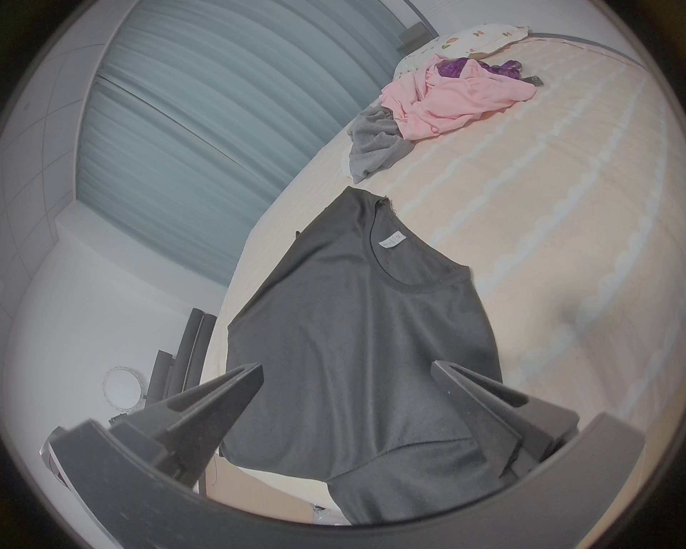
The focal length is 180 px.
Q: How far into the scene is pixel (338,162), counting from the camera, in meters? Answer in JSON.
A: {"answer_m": 0.594}
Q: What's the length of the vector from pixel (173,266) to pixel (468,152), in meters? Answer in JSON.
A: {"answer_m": 3.027}
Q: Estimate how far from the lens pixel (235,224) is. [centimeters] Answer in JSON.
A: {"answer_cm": 173.3}
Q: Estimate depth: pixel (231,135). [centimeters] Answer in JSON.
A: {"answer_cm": 111.2}
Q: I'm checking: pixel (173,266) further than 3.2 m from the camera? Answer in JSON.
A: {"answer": false}
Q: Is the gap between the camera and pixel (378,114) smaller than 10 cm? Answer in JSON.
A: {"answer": false}
